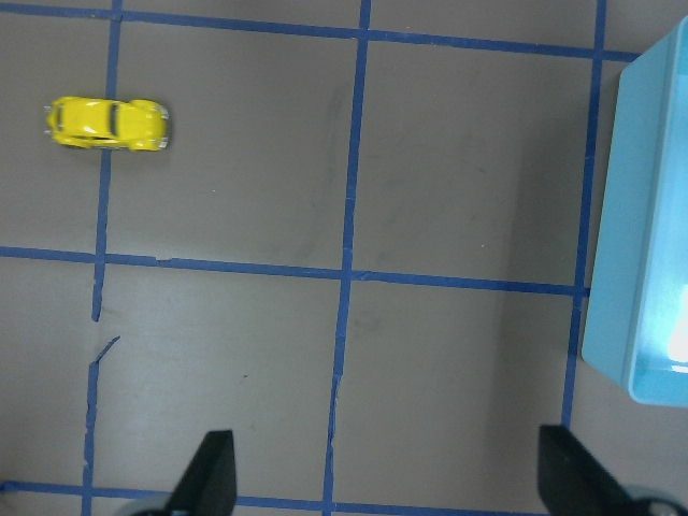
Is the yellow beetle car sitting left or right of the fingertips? left
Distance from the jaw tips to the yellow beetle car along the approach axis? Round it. 0.33 m
